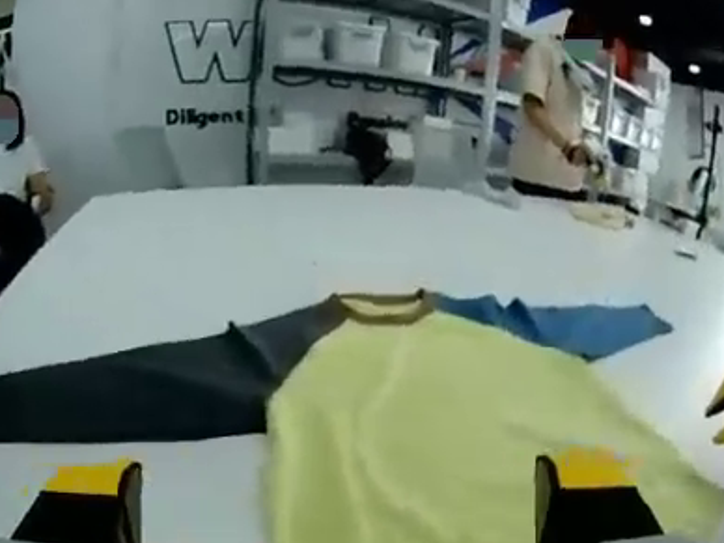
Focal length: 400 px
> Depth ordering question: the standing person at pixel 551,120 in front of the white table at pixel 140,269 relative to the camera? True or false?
false
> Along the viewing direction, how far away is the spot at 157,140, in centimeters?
182.9 centimeters
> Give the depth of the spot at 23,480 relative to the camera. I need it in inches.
6.6 inches
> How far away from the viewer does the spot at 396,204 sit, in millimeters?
1025 millimeters
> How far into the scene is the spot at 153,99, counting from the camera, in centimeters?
213.8 centimeters
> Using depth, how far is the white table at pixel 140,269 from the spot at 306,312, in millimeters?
268 millimeters
